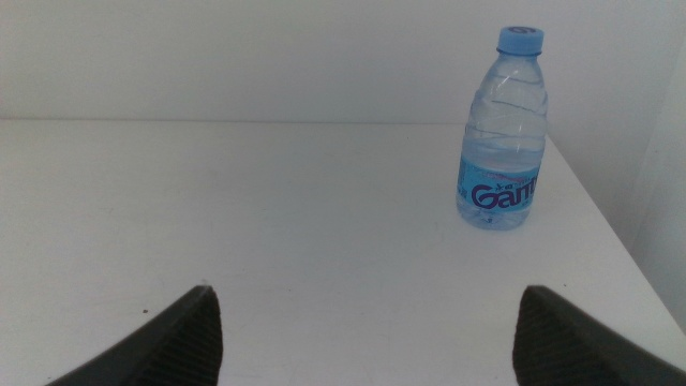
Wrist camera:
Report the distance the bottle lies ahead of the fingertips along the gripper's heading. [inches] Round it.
11 inches

